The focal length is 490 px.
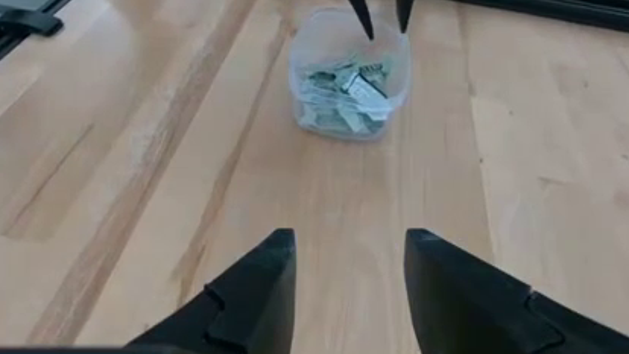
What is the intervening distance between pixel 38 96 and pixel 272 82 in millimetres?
195

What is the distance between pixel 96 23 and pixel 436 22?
0.371 m

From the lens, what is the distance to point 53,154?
0.347 m

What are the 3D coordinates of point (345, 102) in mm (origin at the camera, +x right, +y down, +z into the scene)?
(24, -59, 386)

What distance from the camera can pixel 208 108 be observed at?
0.405 m

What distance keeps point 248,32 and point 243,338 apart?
474 millimetres

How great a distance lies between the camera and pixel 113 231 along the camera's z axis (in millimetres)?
308

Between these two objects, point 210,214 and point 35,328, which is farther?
point 210,214

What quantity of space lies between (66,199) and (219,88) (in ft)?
0.534

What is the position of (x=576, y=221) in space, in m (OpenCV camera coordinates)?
(0.194, 0.032, 0.369)

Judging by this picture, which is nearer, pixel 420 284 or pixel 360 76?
pixel 420 284

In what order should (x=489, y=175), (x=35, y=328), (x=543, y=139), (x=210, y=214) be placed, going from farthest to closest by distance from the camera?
(x=543, y=139) > (x=489, y=175) > (x=210, y=214) > (x=35, y=328)

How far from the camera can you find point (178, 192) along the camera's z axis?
33.9 cm

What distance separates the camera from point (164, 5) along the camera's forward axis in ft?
1.707

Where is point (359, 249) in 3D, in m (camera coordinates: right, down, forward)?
(0.029, 0.048, 0.325)

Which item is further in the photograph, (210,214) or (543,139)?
(543,139)

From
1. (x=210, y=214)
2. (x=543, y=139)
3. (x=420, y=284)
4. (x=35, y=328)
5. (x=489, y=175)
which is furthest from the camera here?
(x=543, y=139)

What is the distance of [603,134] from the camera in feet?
1.482

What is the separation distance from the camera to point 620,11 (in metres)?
0.615

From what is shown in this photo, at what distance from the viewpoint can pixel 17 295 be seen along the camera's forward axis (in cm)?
27.0

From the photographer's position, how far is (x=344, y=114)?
391 millimetres

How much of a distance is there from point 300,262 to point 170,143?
140 millimetres

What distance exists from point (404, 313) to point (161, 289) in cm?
14.4
